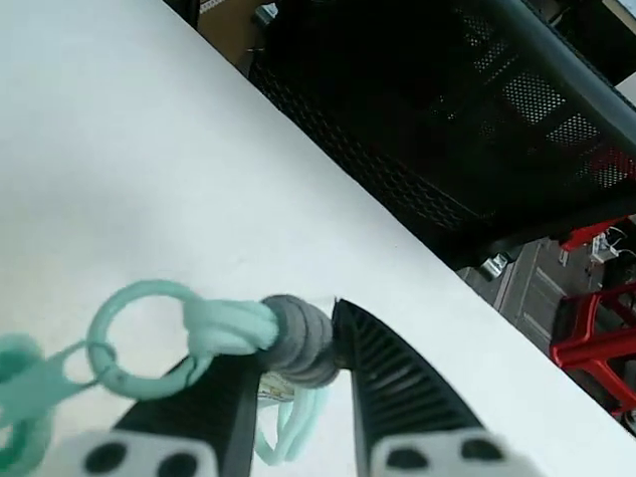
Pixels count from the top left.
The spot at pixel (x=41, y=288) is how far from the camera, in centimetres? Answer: It's roughly 28 cm from the lens.
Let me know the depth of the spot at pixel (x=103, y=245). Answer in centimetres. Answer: 31 cm, roughly.
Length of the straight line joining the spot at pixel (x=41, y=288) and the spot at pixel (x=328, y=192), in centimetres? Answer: About 24 cm.
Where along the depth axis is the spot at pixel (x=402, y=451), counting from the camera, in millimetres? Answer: The spot at pixel (x=402, y=451) sits about 79 mm away.
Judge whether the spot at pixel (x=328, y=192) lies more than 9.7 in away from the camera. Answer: Yes.
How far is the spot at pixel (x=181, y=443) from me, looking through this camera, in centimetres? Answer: Depth: 8 cm.
